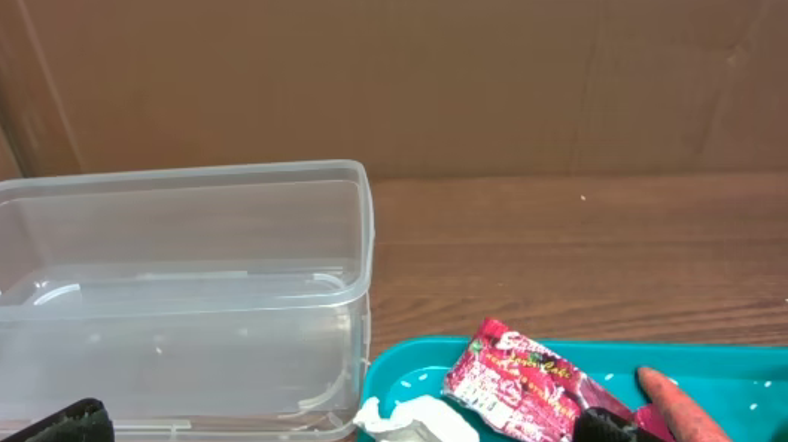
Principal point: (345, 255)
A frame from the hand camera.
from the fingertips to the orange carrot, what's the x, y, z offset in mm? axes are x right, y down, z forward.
(187, 61, 153)
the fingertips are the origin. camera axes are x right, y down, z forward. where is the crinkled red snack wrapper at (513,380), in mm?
(103, 41, 196)
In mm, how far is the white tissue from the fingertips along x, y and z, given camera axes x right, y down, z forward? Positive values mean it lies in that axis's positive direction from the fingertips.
(43, 60, 150)
